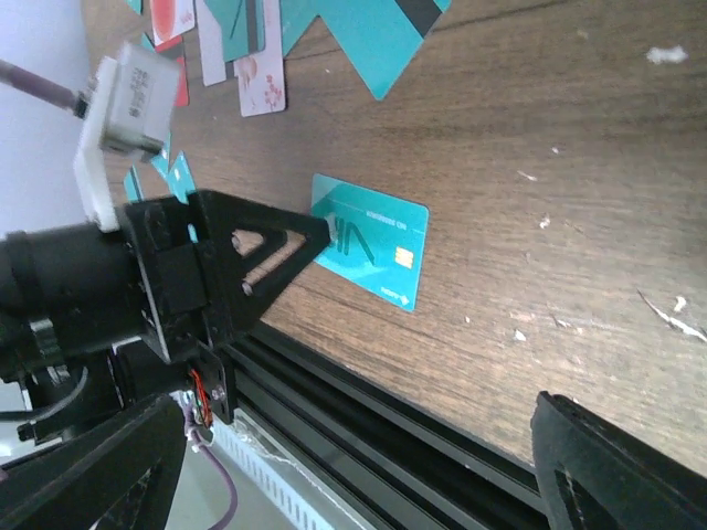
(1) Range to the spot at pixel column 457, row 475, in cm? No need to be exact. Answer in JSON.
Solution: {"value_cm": 22}
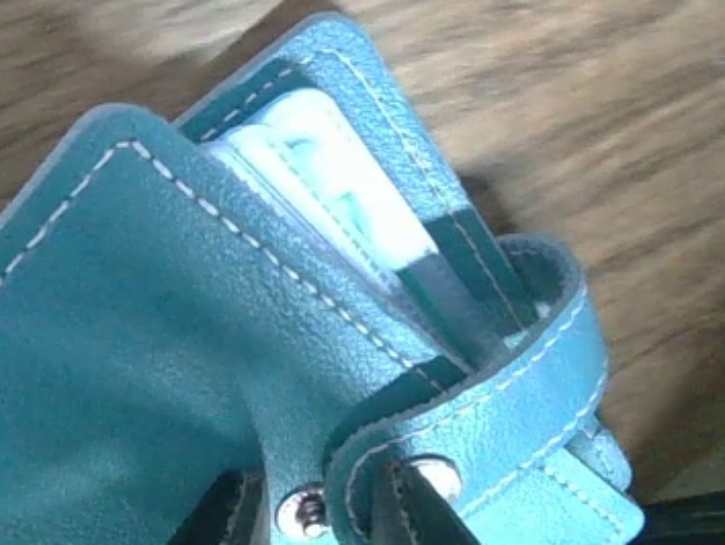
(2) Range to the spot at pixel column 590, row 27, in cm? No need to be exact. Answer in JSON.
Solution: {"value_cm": 10}
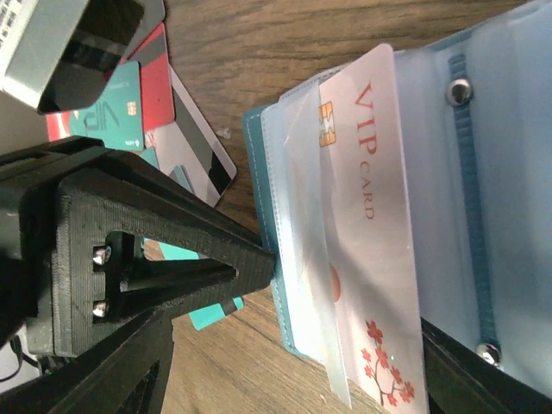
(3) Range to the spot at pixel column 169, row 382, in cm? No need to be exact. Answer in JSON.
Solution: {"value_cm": 24}
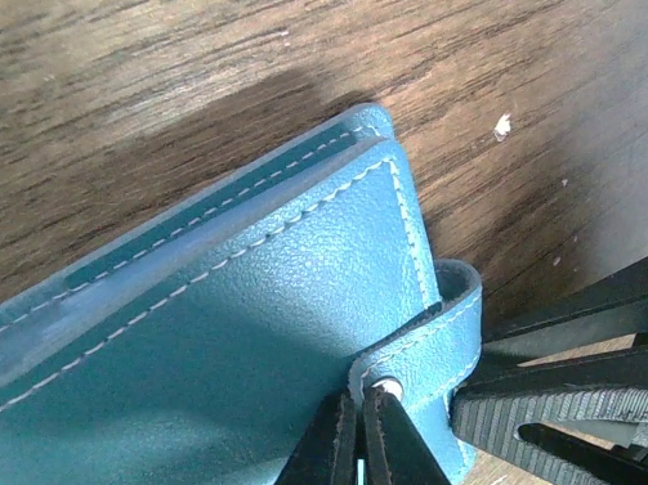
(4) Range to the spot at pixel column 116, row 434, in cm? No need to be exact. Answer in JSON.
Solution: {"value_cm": 7}
